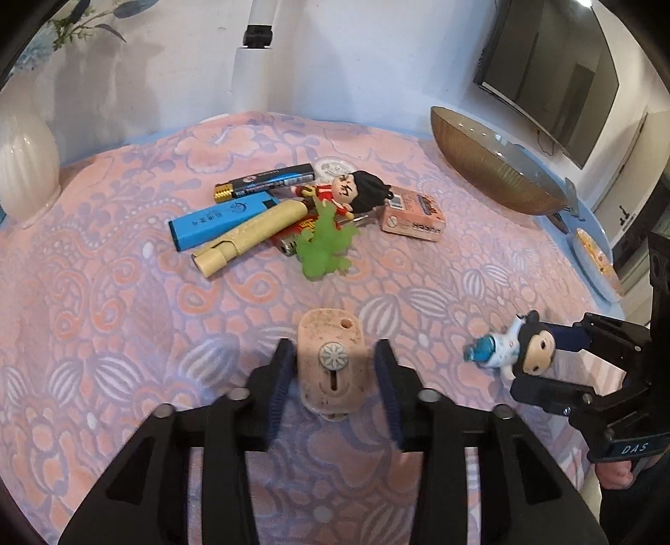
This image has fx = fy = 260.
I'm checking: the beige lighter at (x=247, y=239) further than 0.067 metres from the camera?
Yep.

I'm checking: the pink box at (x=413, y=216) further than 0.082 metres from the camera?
Yep.

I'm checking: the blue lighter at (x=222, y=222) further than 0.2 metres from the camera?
Nope.

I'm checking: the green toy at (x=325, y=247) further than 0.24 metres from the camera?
Nope.

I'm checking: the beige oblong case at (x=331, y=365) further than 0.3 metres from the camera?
Nope.

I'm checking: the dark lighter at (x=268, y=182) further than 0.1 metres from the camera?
Yep.

